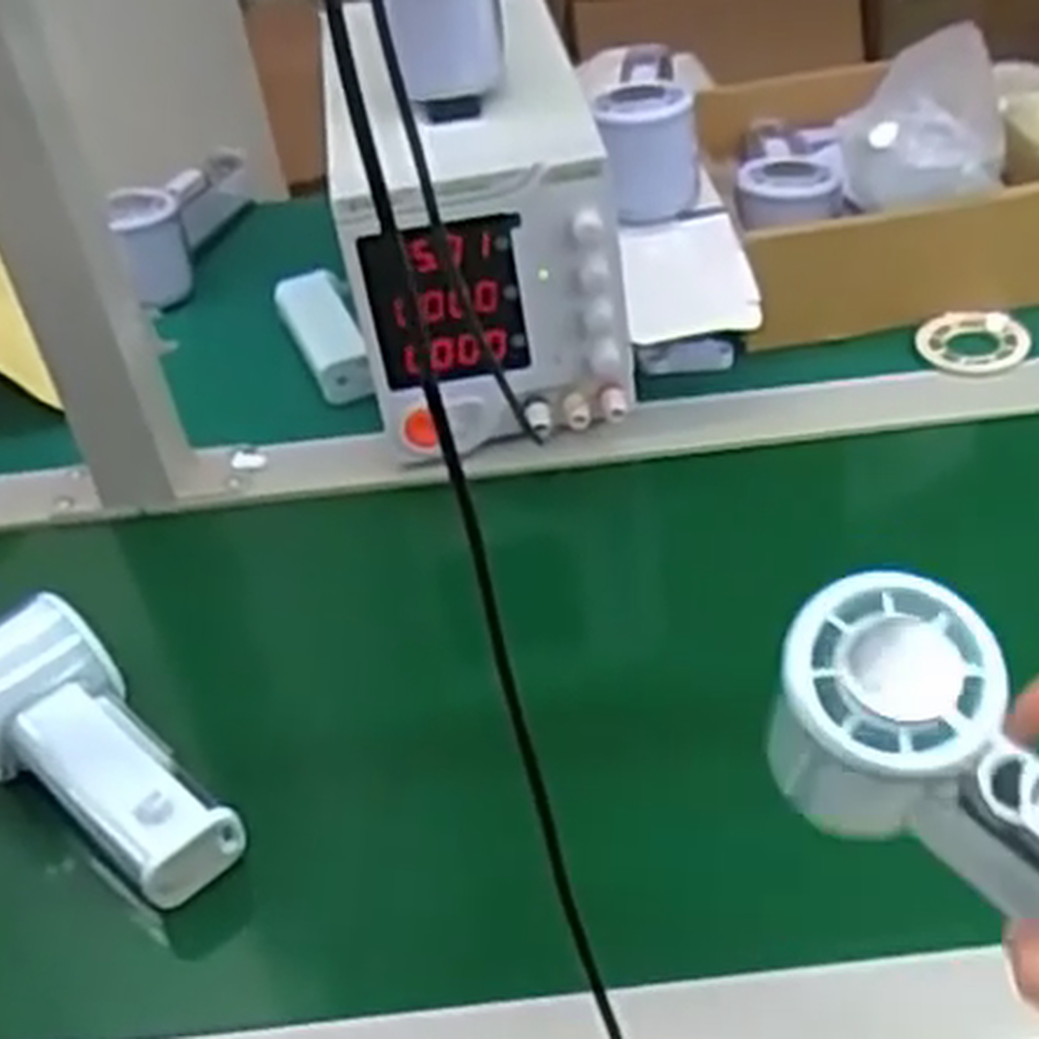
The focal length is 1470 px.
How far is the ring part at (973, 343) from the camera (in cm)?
77.7
